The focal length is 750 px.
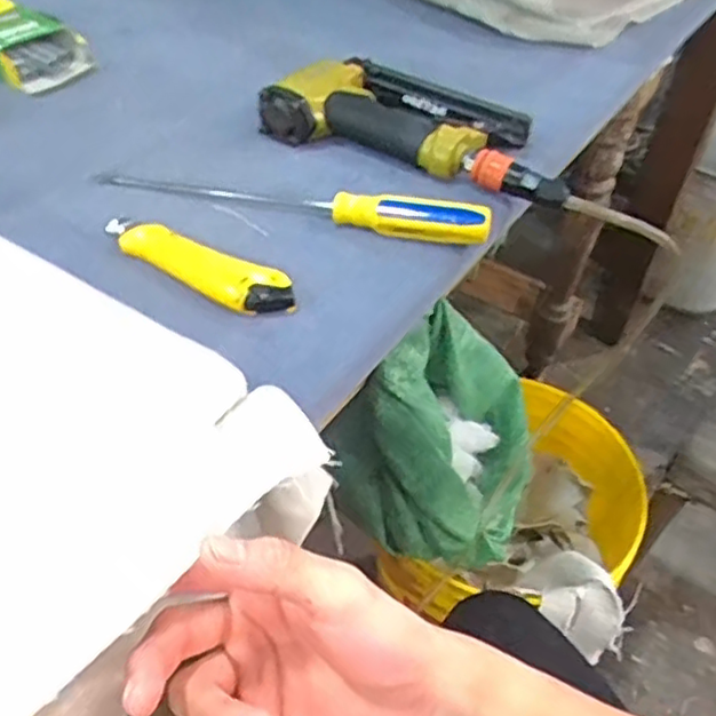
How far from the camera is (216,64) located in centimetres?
77.3

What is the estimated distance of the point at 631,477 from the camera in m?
0.945

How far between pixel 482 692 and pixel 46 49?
0.691 metres

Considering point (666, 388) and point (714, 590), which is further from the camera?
point (666, 388)

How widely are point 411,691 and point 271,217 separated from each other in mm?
353

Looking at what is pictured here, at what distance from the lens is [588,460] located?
101.7cm

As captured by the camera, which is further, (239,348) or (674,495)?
(674,495)

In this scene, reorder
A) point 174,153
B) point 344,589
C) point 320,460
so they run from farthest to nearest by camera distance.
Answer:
point 174,153
point 320,460
point 344,589

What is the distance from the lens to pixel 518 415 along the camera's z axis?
0.792 metres

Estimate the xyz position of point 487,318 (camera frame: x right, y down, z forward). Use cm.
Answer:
(27.2, -8.3, 157.8)

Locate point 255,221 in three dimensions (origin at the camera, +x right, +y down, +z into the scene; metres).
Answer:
(-0.076, -0.101, 0.558)

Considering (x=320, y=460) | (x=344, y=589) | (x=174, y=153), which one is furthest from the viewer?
(x=174, y=153)

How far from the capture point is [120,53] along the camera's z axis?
0.734 metres

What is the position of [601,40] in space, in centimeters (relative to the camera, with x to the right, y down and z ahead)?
(27.1, -35.3, 83.9)

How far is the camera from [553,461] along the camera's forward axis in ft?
3.512

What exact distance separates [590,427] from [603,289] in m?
0.807

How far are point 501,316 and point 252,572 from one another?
129.3cm

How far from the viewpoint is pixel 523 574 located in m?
0.934

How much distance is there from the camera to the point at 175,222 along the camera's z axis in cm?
56.2

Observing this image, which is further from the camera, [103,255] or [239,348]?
[103,255]

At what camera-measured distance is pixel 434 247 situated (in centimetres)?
54.7

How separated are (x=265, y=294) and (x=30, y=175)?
245 millimetres

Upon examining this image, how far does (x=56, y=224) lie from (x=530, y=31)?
0.551 metres
